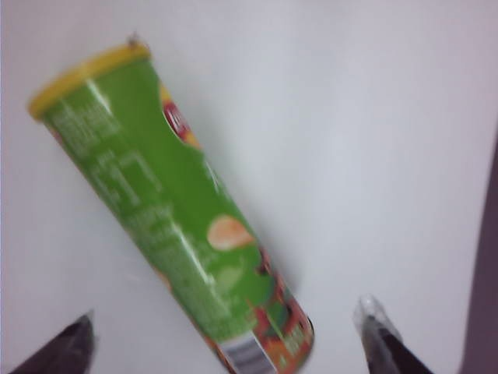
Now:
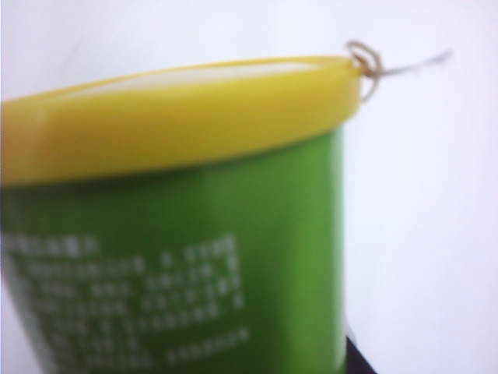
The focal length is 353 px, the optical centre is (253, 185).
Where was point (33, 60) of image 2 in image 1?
out of view
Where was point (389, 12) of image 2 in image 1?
out of view
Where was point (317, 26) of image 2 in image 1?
out of view
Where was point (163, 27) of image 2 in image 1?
out of view
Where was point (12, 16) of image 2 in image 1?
out of view
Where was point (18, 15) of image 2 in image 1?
out of view
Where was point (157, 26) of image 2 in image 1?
out of view
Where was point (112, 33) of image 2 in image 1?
out of view
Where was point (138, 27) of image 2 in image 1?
out of view
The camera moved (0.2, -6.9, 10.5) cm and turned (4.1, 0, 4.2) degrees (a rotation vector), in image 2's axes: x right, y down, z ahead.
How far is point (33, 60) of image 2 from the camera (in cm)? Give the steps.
Match in image 1: out of view, so can't triangulate
Depth ≈ 12.8 cm
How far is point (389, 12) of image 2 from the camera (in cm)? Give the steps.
Match in image 1: out of view, so can't triangulate
Depth ≈ 15.2 cm
